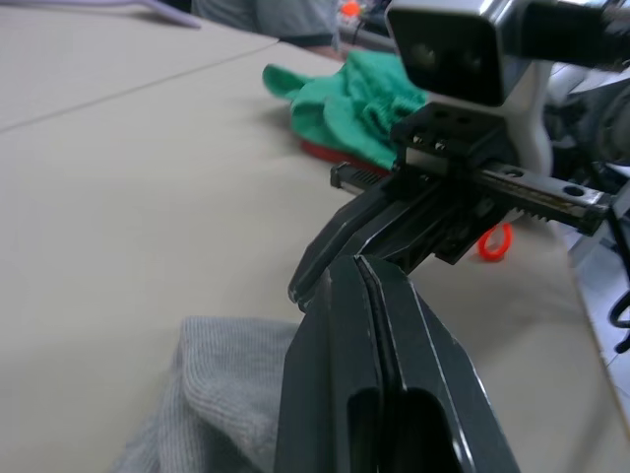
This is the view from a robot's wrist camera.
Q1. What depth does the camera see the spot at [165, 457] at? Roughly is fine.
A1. approx. 10 cm

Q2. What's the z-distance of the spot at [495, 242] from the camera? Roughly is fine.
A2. approx. 27 cm

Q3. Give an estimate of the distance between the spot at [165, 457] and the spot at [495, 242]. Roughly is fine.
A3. approx. 24 cm

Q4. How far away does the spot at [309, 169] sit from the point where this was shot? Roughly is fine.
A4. approx. 30 cm

